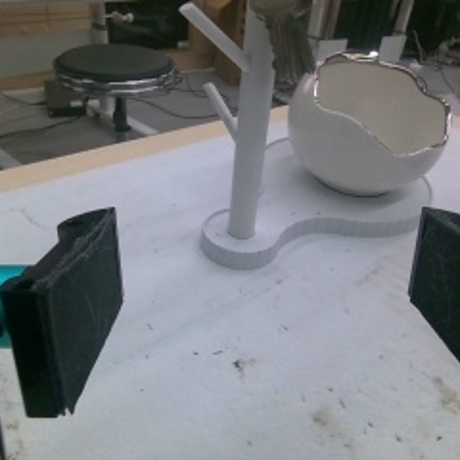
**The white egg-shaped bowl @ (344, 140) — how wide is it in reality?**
0.128 metres

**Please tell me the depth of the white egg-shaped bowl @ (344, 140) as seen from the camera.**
0.318 metres

